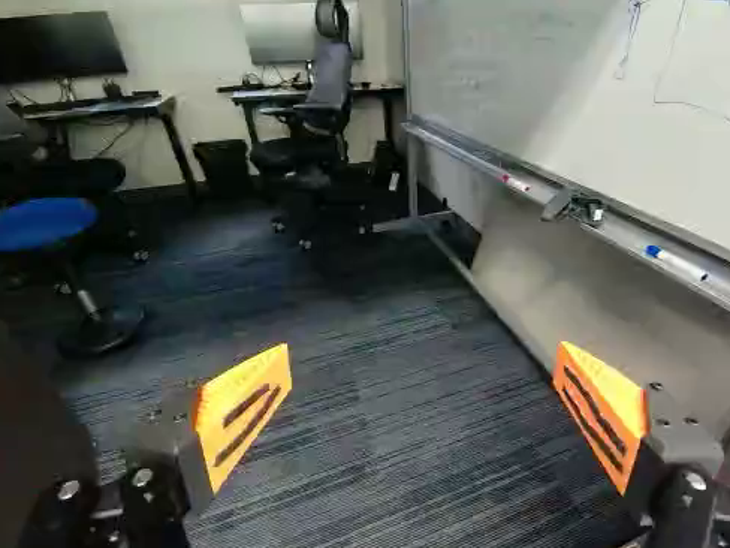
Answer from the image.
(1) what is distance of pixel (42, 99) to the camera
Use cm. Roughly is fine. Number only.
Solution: 273
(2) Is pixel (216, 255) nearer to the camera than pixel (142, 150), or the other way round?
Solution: pixel (216, 255)
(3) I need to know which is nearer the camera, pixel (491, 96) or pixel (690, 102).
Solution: pixel (690, 102)
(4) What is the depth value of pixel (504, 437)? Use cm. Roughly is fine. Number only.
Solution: 106
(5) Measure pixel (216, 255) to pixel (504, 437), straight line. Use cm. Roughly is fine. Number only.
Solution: 186
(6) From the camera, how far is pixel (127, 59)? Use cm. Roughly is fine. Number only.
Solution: 272
